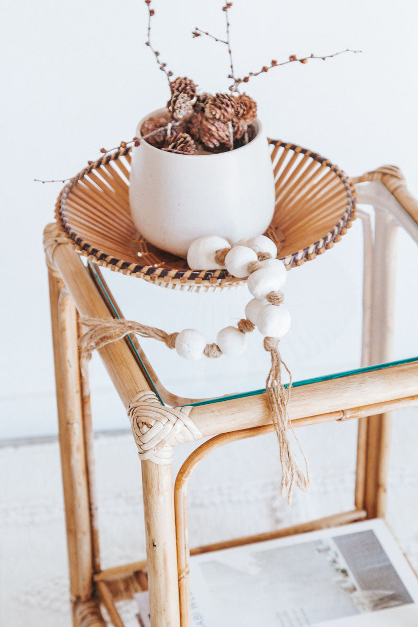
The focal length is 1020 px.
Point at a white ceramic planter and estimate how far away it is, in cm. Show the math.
Position in the image: (200, 193)
Edge pixels: (129, 199), (273, 187)
Span in pixels = sqrt((273 - 129)^2 + (199 - 187)^2) = 144 px
True span: about 14.7 cm
Depth = focal length * true span / span in pixels = 1020 * 14.7 / 144 = 104.1 cm
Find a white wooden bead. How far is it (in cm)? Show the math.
Position in the image: (206, 252)
Edge pixels: (188, 266), (223, 237)
Span in pixels = sqrt((223 - 188)^2 + (266 - 237)^2) = 45 px
True span: about 4.5 cm
Depth = focal length * true span / span in pixels = 1020 * 4.5 / 45 = 102.0 cm
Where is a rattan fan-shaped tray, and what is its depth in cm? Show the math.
Position in the image: (134, 255)
Edge pixels: (60, 228), (354, 205)
Span in pixels = sqrt((354 - 60)^2 + (228 - 205)^2) = 295 px
True span: about 32.4 cm
Depth = focal length * true span / span in pixels = 1020 * 32.4 / 295 = 112.0 cm
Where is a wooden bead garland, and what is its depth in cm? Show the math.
Position in the image: (230, 336)
Edge pixels: (188, 250), (307, 485)
Span in pixels = sqrt((307 - 188)^2 + (485 - 250)^2) = 263 px
True span: about 24.9 cm
Depth = focal length * true span / span in pixels = 1020 * 24.9 / 263 = 96.6 cm
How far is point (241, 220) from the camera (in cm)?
104.4
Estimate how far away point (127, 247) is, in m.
1.100
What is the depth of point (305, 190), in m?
1.168
